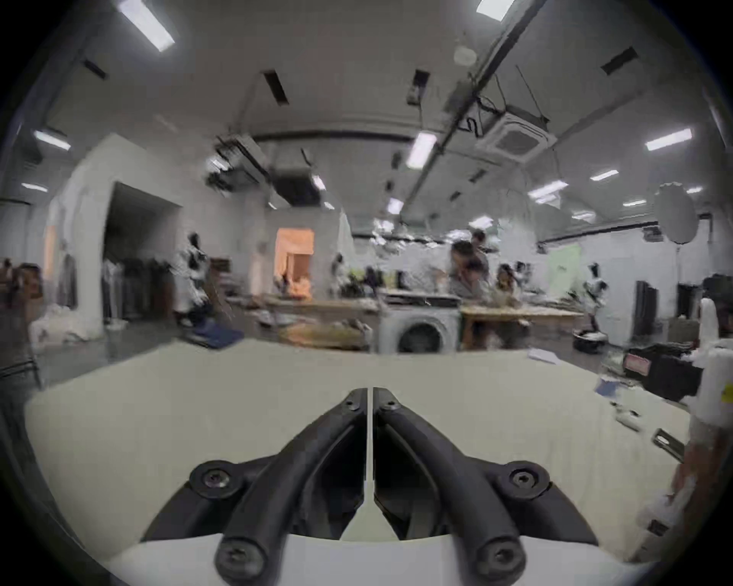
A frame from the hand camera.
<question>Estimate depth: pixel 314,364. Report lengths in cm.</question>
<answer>Approx. 82cm.</answer>
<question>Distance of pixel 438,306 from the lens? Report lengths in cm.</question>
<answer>Approx. 150cm.</answer>
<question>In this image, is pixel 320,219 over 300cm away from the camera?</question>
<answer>Yes.</answer>
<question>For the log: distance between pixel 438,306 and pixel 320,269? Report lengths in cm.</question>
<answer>Approx. 523cm.</answer>
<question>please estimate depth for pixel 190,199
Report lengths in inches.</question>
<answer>Approx. 140in.</answer>
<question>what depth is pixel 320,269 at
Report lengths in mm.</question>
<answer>Approx. 6311mm.</answer>
